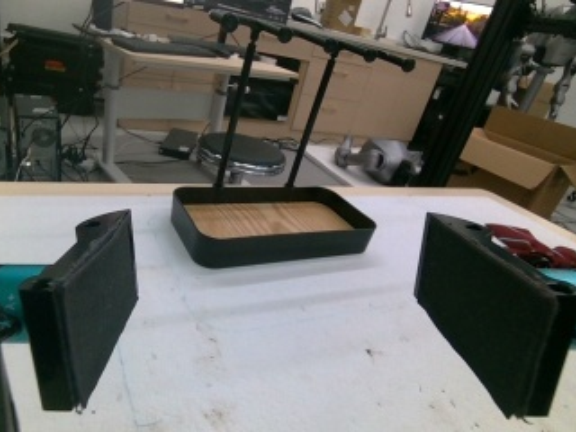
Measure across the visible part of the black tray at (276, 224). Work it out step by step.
Real span ≈ 21.0 cm
Opposite edges: (175, 227), (375, 227)
Span in pixels = 375 - 175 = 200 px
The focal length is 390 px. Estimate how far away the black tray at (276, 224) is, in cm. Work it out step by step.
Distance from the camera = focal length × real span / span in pixels = 390 × 21.0 / 200 = 41.0 cm
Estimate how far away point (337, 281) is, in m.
0.361
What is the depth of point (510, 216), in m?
0.623
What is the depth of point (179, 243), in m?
0.363
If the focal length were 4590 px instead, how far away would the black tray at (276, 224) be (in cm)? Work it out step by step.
Distance from the camera = focal length × real span / span in pixels = 4590 × 21.0 / 200 = 481.9 cm
